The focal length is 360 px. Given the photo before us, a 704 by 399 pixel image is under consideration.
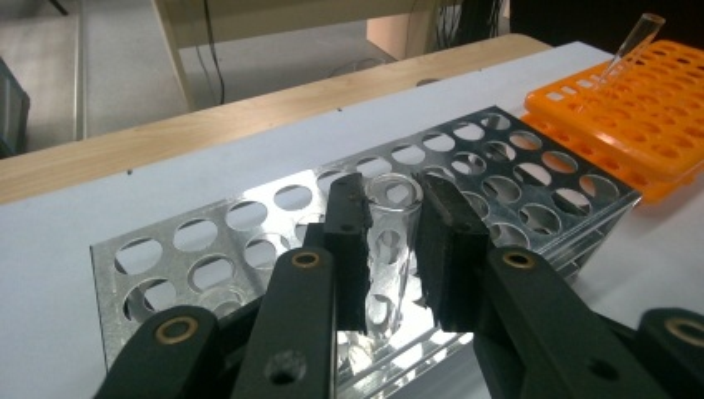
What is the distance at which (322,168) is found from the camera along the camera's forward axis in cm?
19.0

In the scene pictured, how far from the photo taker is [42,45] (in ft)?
7.01

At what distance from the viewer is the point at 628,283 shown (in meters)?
0.23

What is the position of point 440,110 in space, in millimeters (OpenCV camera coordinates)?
(93, -93, 375)

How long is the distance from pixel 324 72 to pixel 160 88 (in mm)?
832

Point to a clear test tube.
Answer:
(391, 250)

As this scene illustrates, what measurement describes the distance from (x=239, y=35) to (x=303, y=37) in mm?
988

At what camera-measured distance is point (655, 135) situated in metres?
0.27

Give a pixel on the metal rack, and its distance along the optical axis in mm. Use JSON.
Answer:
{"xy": [206, 250], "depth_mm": 151}

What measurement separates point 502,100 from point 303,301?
395 mm

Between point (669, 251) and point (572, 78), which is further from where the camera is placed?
point (572, 78)

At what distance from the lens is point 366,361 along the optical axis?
0.10m

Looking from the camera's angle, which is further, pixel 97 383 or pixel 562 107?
pixel 562 107

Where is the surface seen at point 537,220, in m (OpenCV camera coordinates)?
(0.087, 0.010, 0.168)

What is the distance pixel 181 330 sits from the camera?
0.06 meters

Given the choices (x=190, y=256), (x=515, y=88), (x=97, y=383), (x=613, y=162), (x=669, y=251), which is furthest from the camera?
(x=515, y=88)

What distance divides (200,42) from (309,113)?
1.16 metres

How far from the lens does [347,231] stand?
8.0 centimetres

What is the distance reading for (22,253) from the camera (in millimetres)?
237
